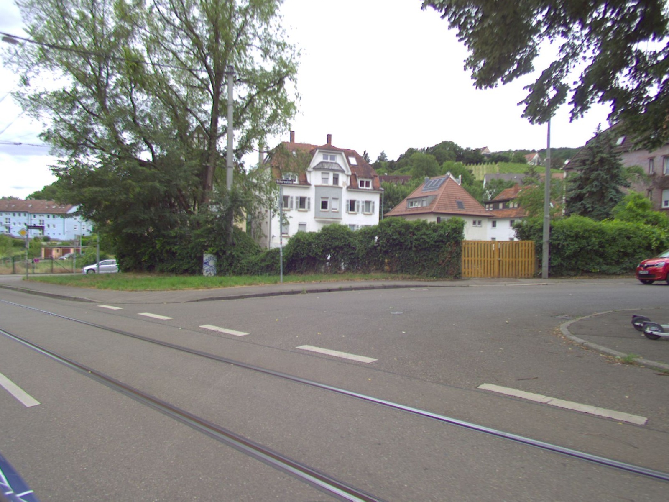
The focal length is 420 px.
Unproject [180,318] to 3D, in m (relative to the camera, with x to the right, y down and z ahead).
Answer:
(-3.66, 1.55, 9.74)

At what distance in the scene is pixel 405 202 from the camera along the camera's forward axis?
66.5m

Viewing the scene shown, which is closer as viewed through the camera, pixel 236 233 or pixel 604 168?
pixel 236 233

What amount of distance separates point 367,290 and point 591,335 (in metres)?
9.62

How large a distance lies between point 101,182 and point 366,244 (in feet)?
43.8

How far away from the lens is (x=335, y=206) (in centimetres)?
5095

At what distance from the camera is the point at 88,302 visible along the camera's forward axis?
1345 centimetres

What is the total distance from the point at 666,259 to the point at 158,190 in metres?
21.9

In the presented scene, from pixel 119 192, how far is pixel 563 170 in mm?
49280

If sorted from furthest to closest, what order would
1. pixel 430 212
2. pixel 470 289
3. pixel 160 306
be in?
1. pixel 430 212
2. pixel 470 289
3. pixel 160 306

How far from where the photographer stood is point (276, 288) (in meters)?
16.3

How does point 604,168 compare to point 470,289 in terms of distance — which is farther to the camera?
point 604,168

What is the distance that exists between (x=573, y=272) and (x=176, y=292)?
17377 millimetres

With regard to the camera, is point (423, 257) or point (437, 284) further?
point (423, 257)

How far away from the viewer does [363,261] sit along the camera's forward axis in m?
20.1

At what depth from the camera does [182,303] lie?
44.2ft

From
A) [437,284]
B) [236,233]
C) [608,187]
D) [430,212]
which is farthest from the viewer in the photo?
[430,212]

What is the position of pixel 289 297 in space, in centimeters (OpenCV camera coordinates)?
(-159, 157, 1443)

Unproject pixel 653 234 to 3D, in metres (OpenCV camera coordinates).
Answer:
(14.68, -0.72, 19.74)

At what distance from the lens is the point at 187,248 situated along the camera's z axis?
72.3 feet

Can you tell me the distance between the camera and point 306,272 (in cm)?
2034

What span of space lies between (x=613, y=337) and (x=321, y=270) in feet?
46.0

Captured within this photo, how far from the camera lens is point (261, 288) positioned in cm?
1615
